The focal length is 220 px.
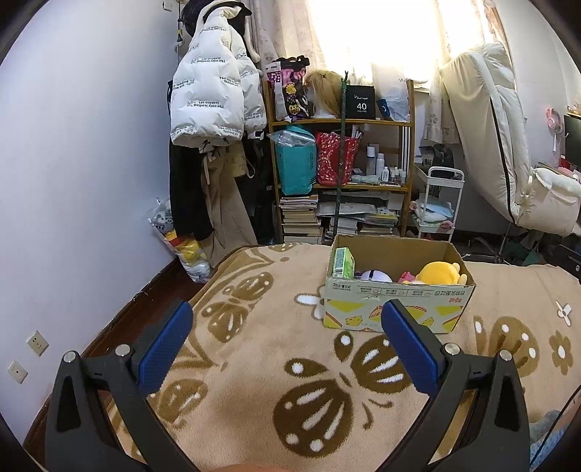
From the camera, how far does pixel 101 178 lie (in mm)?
718

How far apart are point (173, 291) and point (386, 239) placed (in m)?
1.169

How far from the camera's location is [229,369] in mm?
299

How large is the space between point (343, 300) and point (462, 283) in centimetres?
20.1

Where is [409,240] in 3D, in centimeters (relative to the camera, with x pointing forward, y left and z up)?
(38.5, -23.5, -0.7)

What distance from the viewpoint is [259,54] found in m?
0.923

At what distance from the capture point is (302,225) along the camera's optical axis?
1172mm

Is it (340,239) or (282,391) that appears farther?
(340,239)

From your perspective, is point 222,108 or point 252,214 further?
point 252,214

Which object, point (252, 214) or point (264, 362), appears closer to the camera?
point (264, 362)

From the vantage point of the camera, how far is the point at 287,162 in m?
0.986

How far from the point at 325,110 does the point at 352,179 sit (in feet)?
1.207

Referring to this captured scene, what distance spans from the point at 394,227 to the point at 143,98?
4.974 ft

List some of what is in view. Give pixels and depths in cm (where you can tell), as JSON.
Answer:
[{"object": "white round plush", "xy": [374, 276]}, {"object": "yellow plush toy", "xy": [438, 273], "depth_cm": 31.0}, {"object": "small pink toy", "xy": [407, 278]}, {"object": "wooden shelf", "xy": [378, 187], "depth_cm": 101.1}, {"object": "beige flowered blanket", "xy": [254, 363], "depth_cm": 30.5}, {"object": "cardboard box", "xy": [365, 304], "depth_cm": 30.9}]

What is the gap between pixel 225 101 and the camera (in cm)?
67.2

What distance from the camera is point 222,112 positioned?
26.50 inches

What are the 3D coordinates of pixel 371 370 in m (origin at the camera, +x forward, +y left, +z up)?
(0.278, -0.127, -0.201)

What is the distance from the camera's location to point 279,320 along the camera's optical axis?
0.379 m
